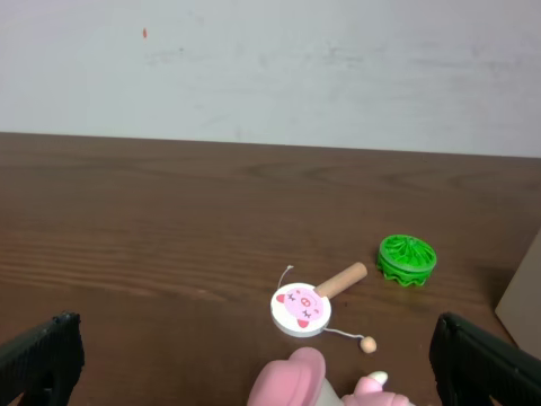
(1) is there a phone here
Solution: No.
(2) Is there a pink toy in this image?
Solution: Yes.
